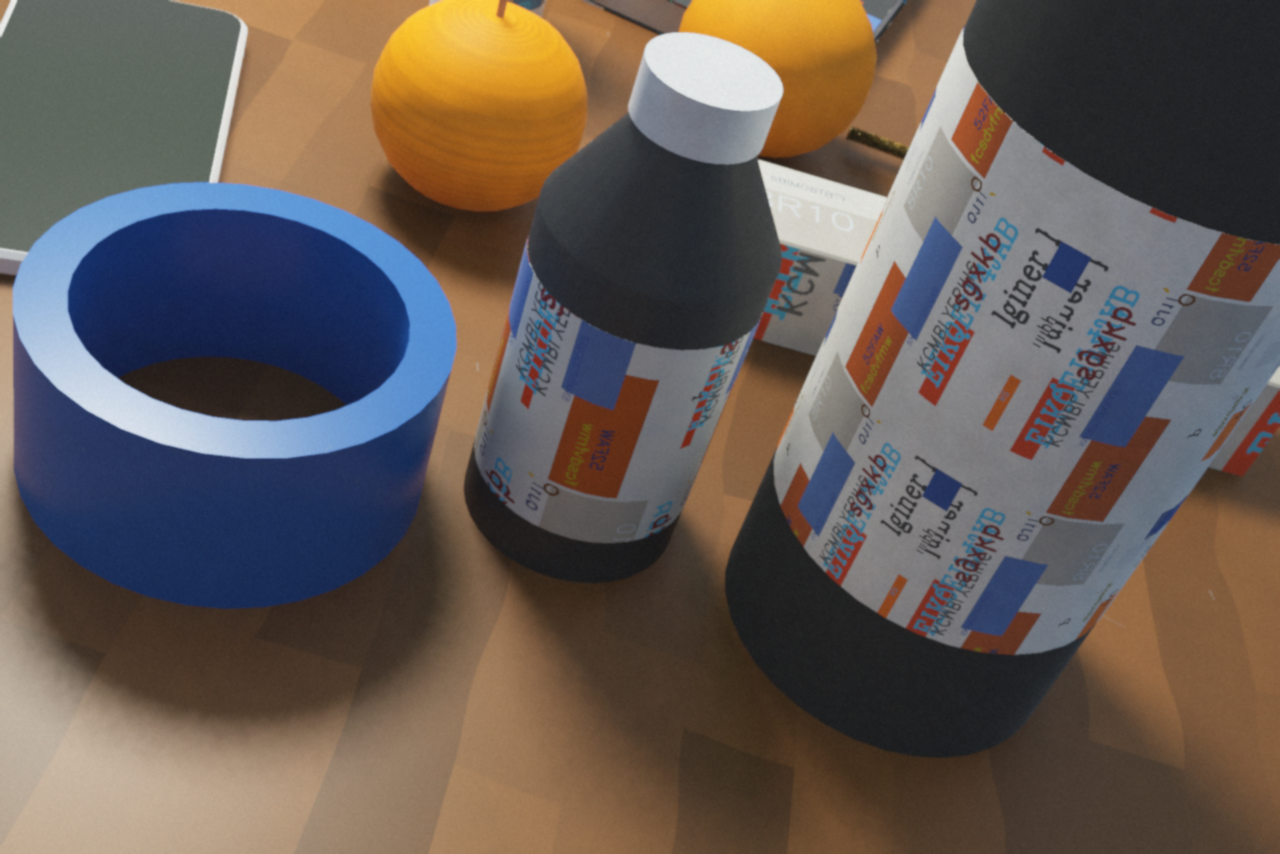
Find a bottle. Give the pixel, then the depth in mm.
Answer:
[630,319], 321 mm

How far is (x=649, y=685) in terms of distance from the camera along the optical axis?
14.06 inches

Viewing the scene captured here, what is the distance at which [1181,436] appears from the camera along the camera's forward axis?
0.30 m

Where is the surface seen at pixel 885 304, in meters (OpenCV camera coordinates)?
(0.051, -0.025, 0.312)

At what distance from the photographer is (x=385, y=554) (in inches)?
14.31

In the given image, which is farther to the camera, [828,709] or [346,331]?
[346,331]

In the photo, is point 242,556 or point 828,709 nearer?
point 242,556

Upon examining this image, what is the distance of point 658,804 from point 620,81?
0.32 metres

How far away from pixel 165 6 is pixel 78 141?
0.09 meters

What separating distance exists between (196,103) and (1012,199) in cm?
28.9

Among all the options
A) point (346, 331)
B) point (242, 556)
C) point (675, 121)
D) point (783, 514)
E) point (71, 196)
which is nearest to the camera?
point (675, 121)

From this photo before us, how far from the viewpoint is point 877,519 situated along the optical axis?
12.85 inches

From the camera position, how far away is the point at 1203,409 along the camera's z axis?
29.4 cm

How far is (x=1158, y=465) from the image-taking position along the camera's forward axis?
0.993 feet

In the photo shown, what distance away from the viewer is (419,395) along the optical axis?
1.110ft

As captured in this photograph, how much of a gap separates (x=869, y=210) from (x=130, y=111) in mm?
230

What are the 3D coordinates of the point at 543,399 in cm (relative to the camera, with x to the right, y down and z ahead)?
(-2.2, -0.6, 34.4)

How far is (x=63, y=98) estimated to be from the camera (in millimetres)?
454
